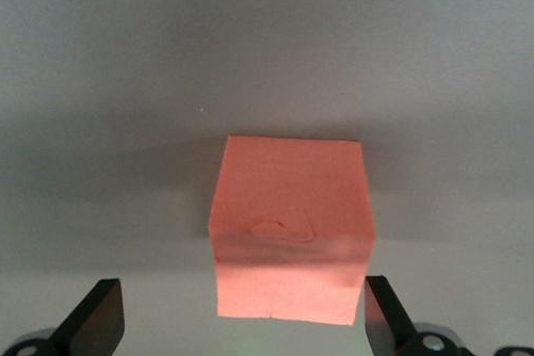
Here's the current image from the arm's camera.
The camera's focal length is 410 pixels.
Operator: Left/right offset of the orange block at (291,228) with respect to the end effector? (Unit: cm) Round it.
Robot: Right 2 cm.
